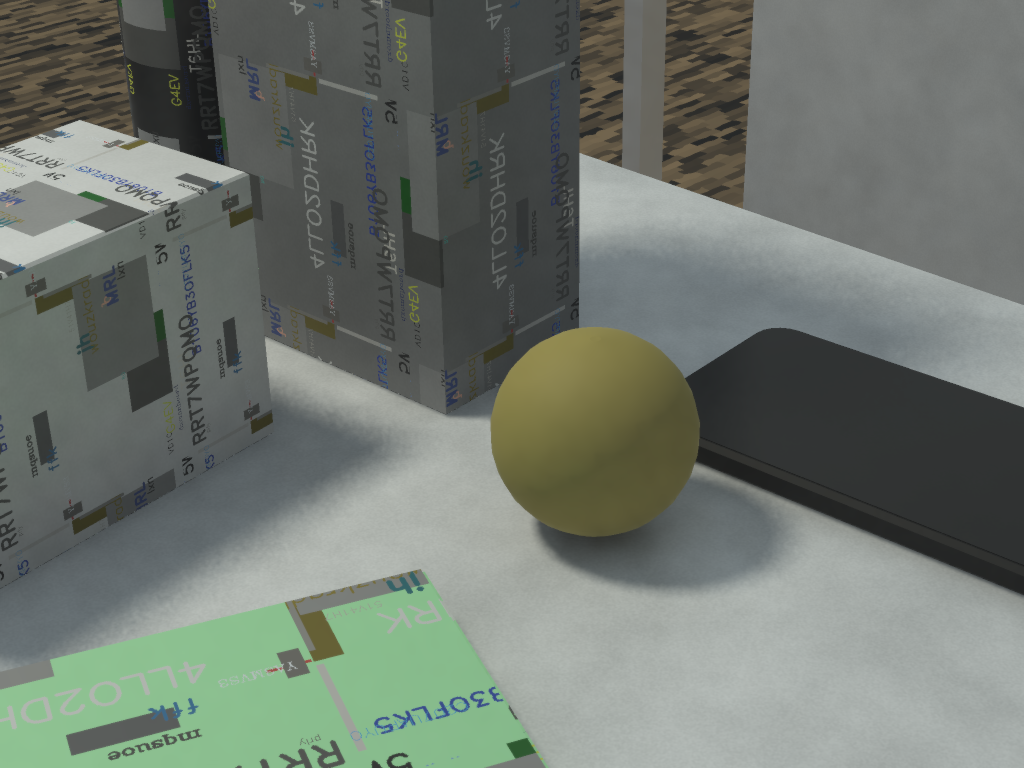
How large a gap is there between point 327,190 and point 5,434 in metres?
0.130

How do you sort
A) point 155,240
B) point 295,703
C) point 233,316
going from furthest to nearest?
1. point 233,316
2. point 155,240
3. point 295,703

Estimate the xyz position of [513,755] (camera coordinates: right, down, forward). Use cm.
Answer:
(0.0, 7.7, 36.0)

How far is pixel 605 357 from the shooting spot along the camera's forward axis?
429 mm

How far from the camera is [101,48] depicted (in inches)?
150.48

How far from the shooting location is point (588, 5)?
4.047 meters

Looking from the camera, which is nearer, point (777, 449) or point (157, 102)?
point (777, 449)

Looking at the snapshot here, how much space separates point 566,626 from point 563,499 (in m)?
0.031

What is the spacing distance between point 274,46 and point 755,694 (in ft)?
0.766

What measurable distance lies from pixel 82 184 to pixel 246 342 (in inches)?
2.46

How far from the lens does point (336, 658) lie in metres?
0.389

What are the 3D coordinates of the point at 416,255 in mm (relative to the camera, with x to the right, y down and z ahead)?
(-27, -37, 492)

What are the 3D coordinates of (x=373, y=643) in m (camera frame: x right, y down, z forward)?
(-0.032, 0.059, 0.394)

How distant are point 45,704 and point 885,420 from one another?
243mm

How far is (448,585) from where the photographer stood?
1.431 feet

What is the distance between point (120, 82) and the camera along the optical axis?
3.619m

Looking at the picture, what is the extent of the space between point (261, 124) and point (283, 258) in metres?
0.043

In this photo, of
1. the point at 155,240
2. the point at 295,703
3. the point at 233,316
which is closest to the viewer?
the point at 295,703

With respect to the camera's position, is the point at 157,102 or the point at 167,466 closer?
the point at 167,466

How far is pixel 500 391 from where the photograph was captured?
44.3cm

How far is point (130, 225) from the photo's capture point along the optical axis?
43.6 cm

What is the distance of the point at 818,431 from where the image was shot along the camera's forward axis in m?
0.484
